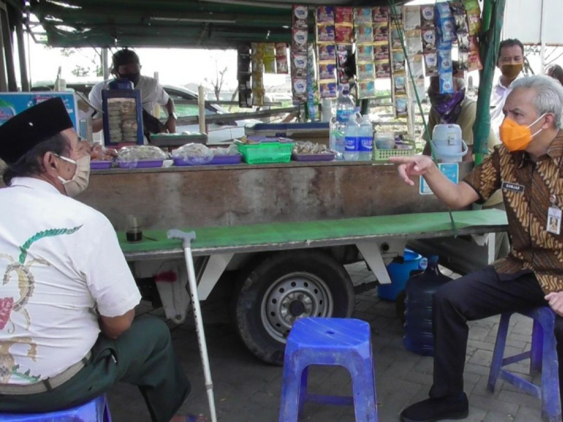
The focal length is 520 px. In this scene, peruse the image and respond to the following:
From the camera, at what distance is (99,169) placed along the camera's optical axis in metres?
2.86

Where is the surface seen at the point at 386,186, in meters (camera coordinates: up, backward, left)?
(0.15, -3.33, -0.67)

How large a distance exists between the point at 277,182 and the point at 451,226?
105 centimetres

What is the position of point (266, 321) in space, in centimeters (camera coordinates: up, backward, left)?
(-66, -314, 9)

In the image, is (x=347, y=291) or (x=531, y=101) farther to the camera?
(x=347, y=291)

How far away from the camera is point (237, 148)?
10.5 feet

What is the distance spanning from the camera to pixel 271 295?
3.11 metres

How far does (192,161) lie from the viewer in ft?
9.92

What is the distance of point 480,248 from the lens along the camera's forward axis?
3.28m

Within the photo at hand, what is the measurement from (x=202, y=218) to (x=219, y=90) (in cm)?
1541

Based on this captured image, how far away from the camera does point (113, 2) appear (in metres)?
4.84

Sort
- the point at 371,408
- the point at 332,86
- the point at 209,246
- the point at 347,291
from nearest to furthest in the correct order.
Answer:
the point at 371,408 < the point at 209,246 < the point at 347,291 < the point at 332,86

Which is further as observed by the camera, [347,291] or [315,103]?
[315,103]

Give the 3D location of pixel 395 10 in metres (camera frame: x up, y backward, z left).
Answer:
(1.42, -3.69, -0.81)

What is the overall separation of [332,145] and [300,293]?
106 cm

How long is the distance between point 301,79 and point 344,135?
1231 mm

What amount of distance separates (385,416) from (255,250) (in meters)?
1.07

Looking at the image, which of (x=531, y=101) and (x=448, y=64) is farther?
(x=448, y=64)

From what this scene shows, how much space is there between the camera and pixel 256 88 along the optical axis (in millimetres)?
6564

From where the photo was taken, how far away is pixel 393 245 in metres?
3.17

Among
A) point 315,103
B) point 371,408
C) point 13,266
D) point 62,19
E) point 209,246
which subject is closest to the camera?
point 13,266

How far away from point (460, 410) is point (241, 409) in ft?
3.66

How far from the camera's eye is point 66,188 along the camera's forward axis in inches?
76.9
